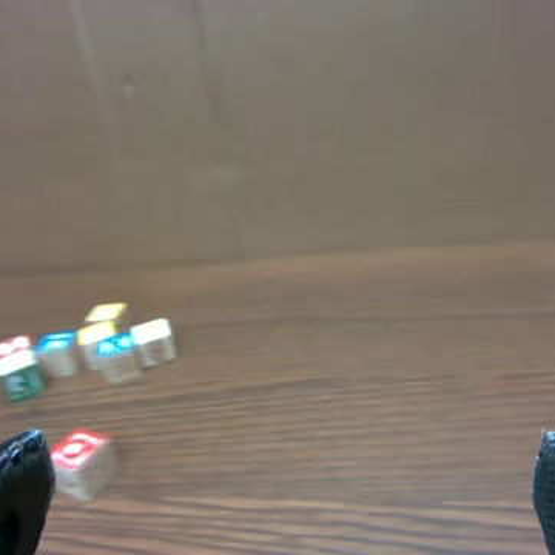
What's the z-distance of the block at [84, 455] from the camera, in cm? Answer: 32.1
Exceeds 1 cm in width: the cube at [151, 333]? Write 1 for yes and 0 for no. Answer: 1
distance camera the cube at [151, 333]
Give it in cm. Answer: 45.1
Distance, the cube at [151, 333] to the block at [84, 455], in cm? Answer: 14.5
